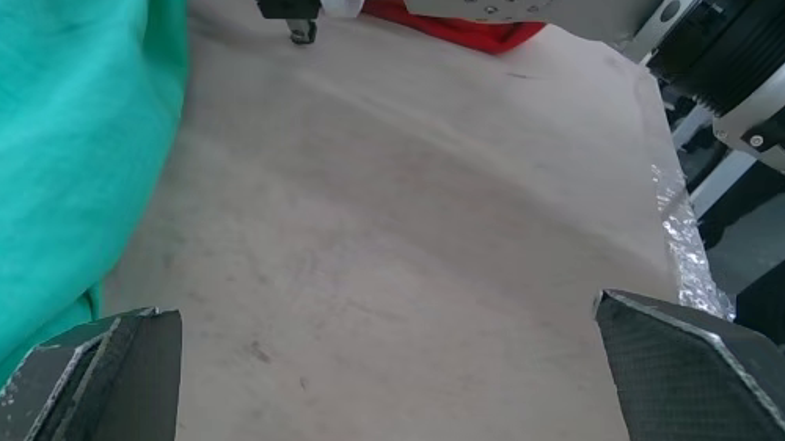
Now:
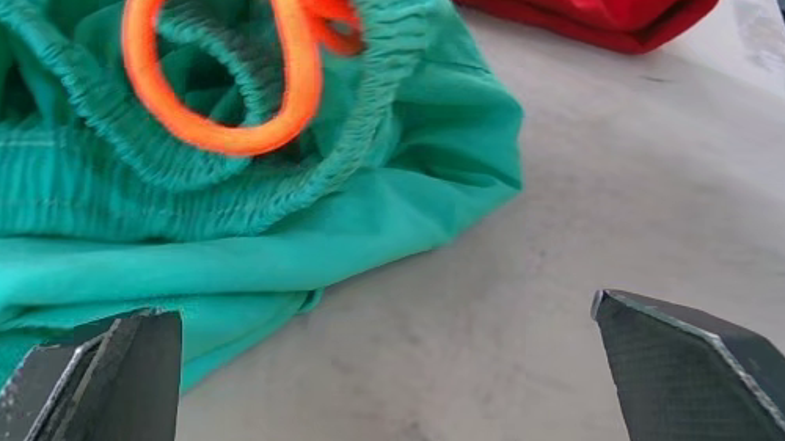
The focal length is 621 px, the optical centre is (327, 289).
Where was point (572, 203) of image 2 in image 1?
[422, 175]
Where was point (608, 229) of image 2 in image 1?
[450, 197]
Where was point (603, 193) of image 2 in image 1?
[451, 168]
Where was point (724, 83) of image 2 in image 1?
[581, 81]
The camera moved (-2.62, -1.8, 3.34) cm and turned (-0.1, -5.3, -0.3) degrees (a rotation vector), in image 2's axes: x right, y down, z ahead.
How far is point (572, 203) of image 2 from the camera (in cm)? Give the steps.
Same point in image 1: (422, 175)
Lens distortion: small
Without the rotation = (422, 175) rotated by (0.1, 5.3, 0.3) degrees = (482, 172)
Shift in x = 482 − 572 = -90 px
Pixels from centre = 482 − 327 = 155 px
Depth = (focal length × move right − pixels from centre × move ahead) ÷ shift = (621 × (-2.62) − 155 × 3.34) ÷ (-90) = (-1627.02 − 517.7) ÷ (-90) = -2144.72 ÷ (-90) = 23.8 cm
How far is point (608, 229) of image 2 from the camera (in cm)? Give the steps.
Same point in image 1: (450, 197)
Lens distortion: small
Without the rotation = (450, 197) rotated by (0.1, 5.3, 0.3) degrees = (512, 195)
Shift in x = 512 − 608 = -96 px
Pixels from centre = 512 − 327 = 185 px
Depth = (focal length × move right − pixels from centre × move ahead) ÷ shift = (621 × (-2.62) − 185 × 3.34) ÷ (-96) = (-1627.02 − 617.9) ÷ (-96) = -2244.92 ÷ (-96) = 23.4 cm
